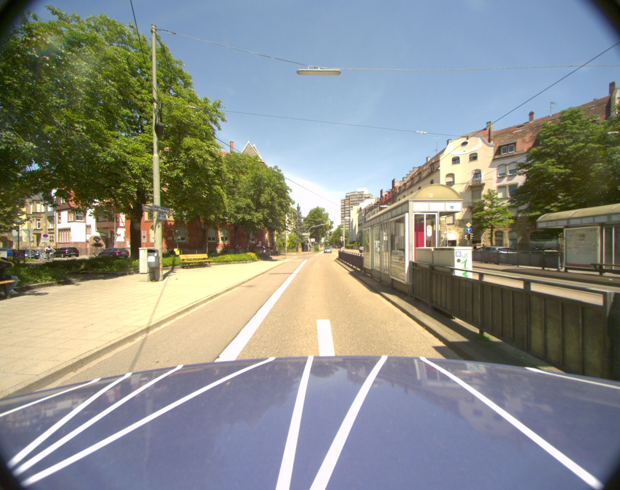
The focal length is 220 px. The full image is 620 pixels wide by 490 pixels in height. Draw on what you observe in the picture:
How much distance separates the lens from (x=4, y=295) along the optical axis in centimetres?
541

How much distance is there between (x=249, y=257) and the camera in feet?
64.5

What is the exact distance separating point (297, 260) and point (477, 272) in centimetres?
1729

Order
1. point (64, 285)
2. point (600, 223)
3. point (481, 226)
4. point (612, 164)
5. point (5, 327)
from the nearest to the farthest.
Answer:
point (5, 327) < point (64, 285) < point (600, 223) < point (612, 164) < point (481, 226)

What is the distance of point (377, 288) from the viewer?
773 cm

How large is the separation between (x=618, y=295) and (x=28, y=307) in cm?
1688

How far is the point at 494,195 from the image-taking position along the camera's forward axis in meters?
31.6

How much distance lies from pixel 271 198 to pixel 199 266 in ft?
39.4

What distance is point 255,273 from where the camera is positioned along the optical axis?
42.4 feet

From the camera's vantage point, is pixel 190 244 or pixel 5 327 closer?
pixel 5 327

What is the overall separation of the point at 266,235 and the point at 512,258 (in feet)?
118

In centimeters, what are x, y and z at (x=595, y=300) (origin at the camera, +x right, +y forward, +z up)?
(811, 621, -152)

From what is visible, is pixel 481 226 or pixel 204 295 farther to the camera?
pixel 481 226

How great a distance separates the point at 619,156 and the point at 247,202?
27.0 m

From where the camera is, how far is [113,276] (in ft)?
31.8

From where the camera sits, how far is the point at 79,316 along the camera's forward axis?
488 cm

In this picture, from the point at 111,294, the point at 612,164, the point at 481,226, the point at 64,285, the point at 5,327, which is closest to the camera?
the point at 5,327

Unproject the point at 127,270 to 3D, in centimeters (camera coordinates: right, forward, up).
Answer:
(-895, 1060, -112)

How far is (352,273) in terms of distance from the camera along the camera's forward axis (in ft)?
40.0

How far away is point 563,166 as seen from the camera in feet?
60.5

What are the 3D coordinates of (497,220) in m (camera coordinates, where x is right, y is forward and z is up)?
(26.43, 30.91, 3.86)

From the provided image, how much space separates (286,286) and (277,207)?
43.6 feet
